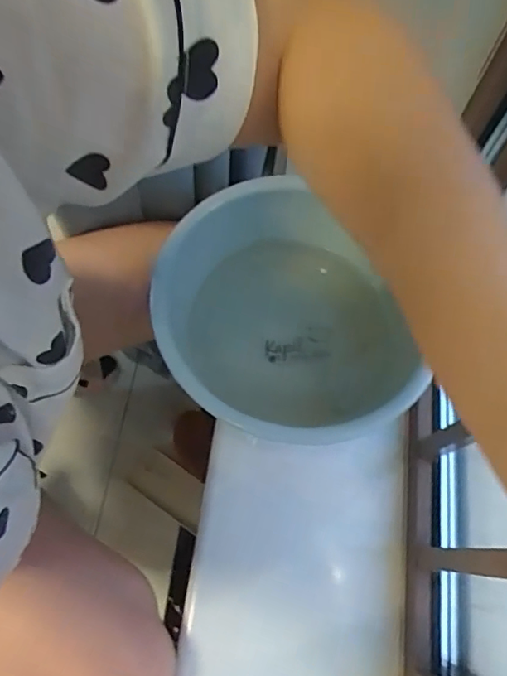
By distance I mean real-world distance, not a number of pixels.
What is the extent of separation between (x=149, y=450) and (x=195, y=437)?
0.278 ft

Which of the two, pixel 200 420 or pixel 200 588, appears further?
pixel 200 420

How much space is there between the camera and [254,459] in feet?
1.917

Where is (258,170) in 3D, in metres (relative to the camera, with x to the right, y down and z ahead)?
(0.006, -0.189, 0.572)

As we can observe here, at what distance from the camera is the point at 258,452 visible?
0.586 m

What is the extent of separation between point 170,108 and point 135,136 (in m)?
0.024

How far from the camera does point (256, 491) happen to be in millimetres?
575

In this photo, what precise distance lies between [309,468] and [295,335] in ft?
0.522

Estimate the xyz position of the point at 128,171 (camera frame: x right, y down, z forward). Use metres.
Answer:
(-0.064, -0.085, 0.261)

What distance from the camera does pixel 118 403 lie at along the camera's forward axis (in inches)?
35.94

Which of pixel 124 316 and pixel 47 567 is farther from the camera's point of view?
pixel 124 316

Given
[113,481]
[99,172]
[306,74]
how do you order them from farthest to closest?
[113,481]
[99,172]
[306,74]

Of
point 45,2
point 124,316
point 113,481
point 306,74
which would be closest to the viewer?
point 45,2

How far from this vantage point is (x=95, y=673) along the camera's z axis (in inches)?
17.99

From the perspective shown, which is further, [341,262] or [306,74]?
[341,262]

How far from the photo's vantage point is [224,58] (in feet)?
0.754

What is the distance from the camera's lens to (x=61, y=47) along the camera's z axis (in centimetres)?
21.0

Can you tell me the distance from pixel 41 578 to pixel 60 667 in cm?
8.0

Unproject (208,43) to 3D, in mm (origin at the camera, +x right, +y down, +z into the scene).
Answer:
(-20, -131, 227)

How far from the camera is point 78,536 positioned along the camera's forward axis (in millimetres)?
541

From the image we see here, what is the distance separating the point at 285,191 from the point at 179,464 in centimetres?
51.1

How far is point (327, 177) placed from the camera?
0.238m

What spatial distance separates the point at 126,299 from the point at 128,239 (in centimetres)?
8.4
